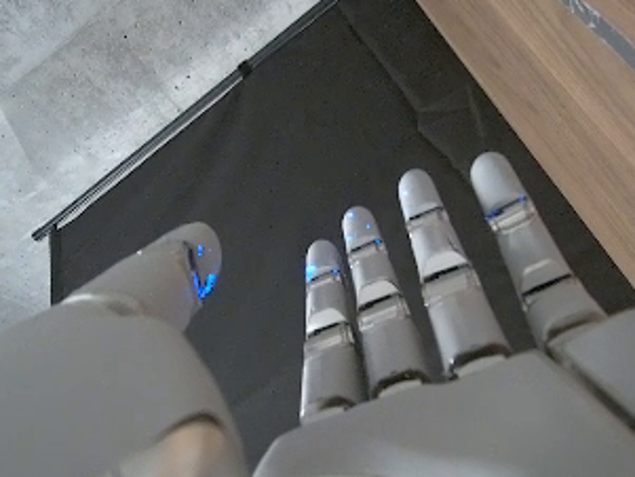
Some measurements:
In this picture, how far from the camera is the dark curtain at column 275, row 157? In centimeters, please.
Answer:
I'd estimate 85.3 cm.
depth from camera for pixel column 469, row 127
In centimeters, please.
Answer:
About 69.7 cm from the camera.
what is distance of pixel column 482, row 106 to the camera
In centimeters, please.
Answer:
I'd say 70.3 cm.
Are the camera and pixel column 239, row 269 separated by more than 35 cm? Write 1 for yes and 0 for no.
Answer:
1
